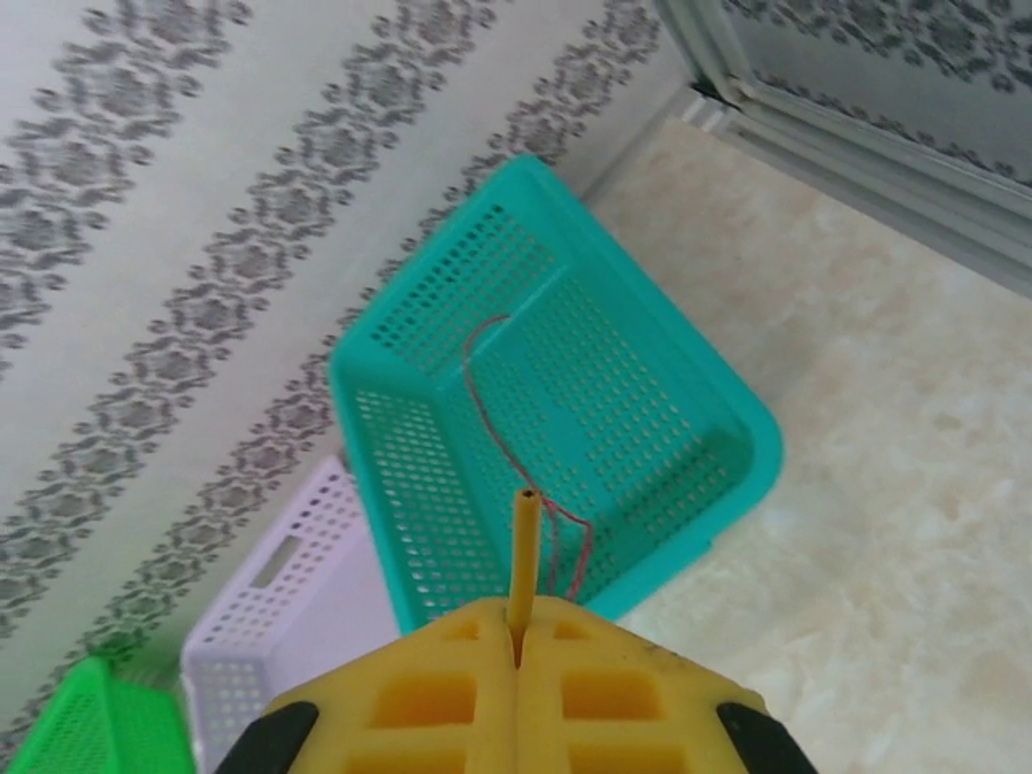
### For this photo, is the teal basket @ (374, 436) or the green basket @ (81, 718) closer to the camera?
The teal basket

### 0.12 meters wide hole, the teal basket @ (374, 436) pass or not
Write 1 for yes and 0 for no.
0

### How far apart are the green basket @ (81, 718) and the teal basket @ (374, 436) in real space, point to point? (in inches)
20.8 inches

